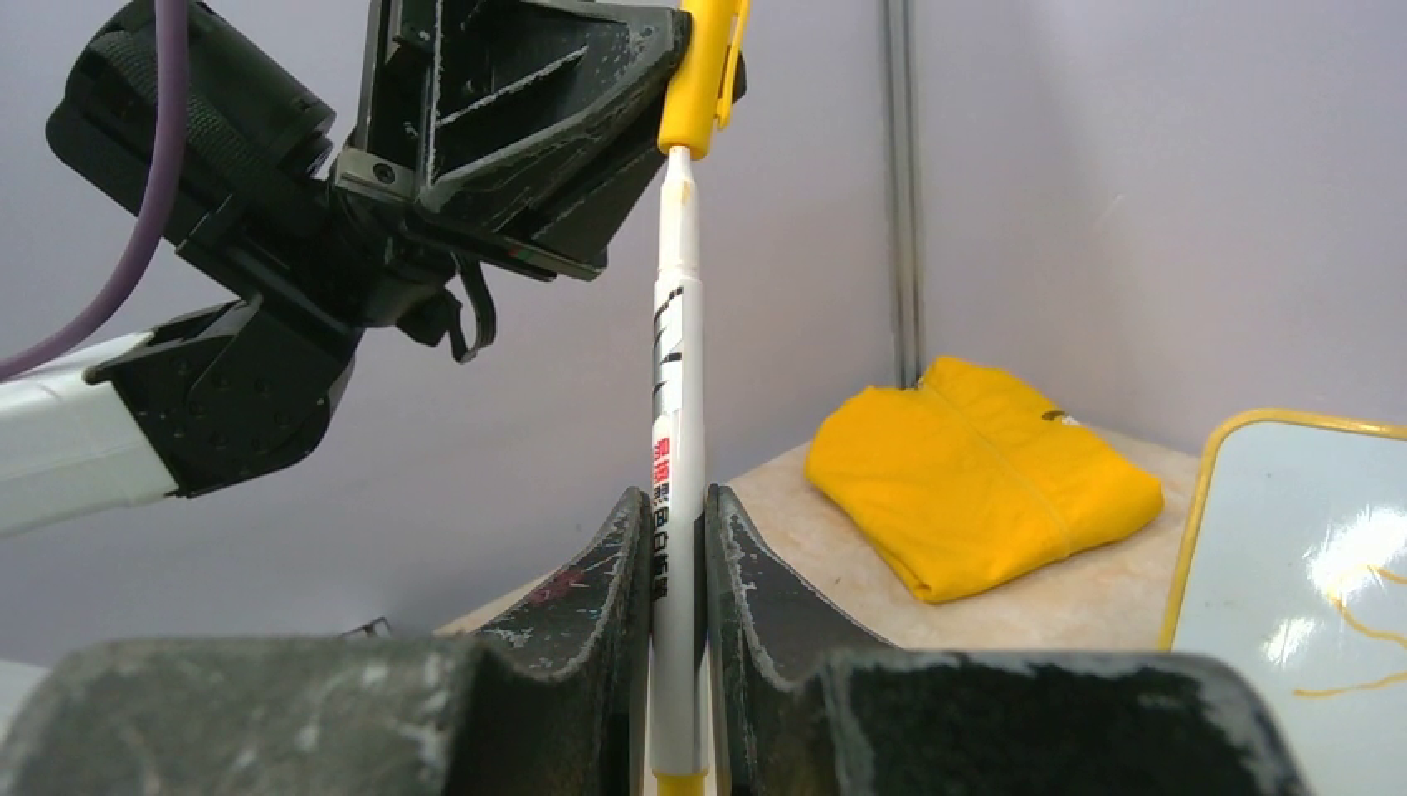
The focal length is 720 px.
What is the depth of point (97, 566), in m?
0.554
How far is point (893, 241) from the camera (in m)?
0.939
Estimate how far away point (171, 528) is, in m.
0.575
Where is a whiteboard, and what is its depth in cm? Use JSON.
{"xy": [1286, 606], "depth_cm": 31.9}
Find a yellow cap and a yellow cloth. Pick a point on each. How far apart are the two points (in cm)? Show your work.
Yellow cap: at (701, 83), depth ≈ 15.3 cm
Yellow cloth: at (979, 485), depth ≈ 66.5 cm
Offset in the image plane ≈ 29.5 cm
Depth offset = 66.5 - 15.3 = 51.2 cm
Total distance = sqrt(offset in the image plane^2 + depth offset^2) = sqrt(29.5^2 + 51.2^2) = 59.1 cm
